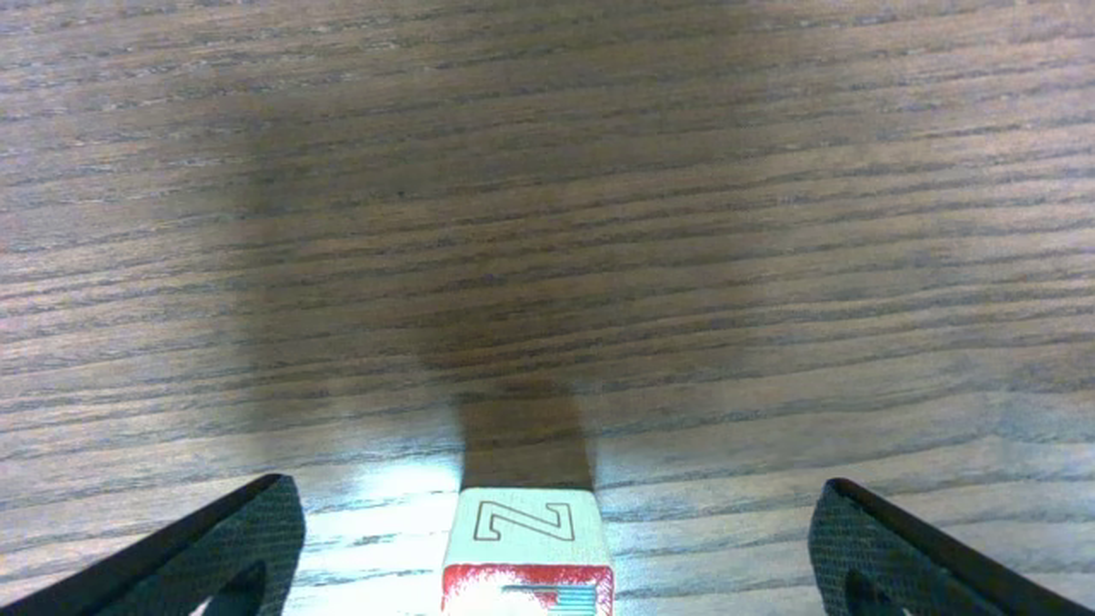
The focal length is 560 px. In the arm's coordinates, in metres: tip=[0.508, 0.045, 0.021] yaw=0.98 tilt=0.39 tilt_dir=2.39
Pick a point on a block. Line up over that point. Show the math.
Block: at (526, 556)
Going straight down, the gripper lands at: (539, 448)
Error right in the image ≈ -0.003 m
Error up in the image ≈ -0.009 m
Image right, in the arm's axes = (cos(yaw), sin(yaw)) = (cos(0.98), sin(0.98)) = (0.557, 0.830)
Image up, in the arm's axes = (-sin(yaw), cos(yaw)) = (-0.830, 0.557)
Move = error right × image right + error up × image up = -0.003 × (0.557, 0.830) + (-0.009) × (-0.830, 0.557) = (0.006, -0.008) m
Goal = tip + move = (0.508, 0.045) + (0.006, -0.008) = (0.514, 0.037) m
Distance to move = √(0.006² + (-0.008)²) = 0.010 m
Already lined up (within 0.02 m)? 0.010 < 0.02, so yes
